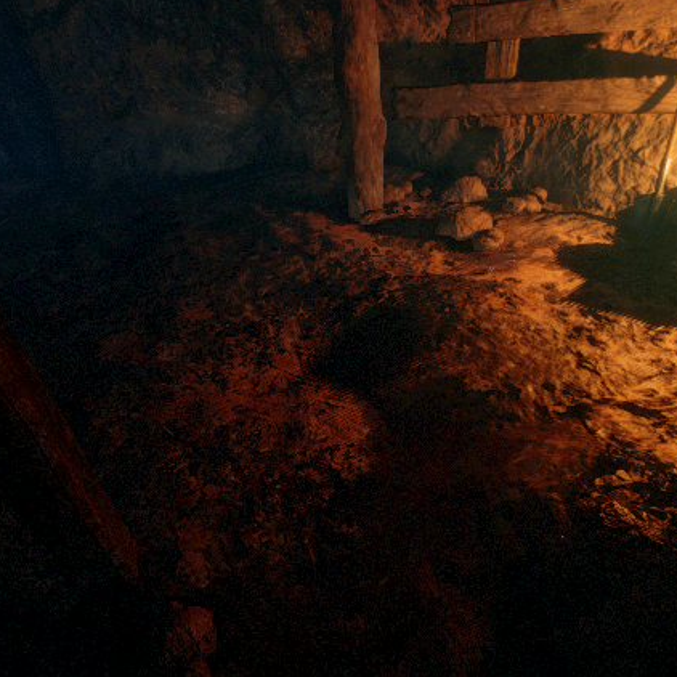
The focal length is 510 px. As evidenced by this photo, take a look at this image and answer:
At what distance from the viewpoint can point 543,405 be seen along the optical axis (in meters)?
2.84

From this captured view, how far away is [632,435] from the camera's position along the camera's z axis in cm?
259

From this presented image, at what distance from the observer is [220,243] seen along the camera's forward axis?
186 inches

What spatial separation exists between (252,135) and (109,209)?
6.33 feet

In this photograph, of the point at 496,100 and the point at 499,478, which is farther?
the point at 496,100

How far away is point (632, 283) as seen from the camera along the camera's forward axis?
3.55 m

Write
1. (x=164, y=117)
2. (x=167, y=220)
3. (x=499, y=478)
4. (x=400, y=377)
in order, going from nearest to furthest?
(x=499, y=478) → (x=400, y=377) → (x=167, y=220) → (x=164, y=117)

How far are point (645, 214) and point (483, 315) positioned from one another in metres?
1.82

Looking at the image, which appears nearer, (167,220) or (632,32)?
(632,32)

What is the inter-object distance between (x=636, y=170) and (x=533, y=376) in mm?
2399

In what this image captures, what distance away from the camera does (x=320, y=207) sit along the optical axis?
5.46 m

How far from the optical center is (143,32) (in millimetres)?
5727

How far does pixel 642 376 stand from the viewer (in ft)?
10.0

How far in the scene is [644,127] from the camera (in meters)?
4.29

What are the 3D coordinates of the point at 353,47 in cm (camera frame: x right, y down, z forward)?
(10, -228, 425)

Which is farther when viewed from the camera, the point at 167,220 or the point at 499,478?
the point at 167,220

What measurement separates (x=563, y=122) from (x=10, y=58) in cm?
656

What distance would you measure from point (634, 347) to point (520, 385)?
2.65 ft

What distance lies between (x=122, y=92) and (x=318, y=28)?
2563 millimetres

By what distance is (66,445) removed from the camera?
171cm

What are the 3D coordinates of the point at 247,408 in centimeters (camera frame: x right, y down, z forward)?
(-58, 45, 318)

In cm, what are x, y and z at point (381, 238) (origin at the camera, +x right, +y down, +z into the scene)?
(36, -89, 482)

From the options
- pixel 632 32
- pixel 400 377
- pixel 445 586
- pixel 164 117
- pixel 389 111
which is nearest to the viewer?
pixel 445 586
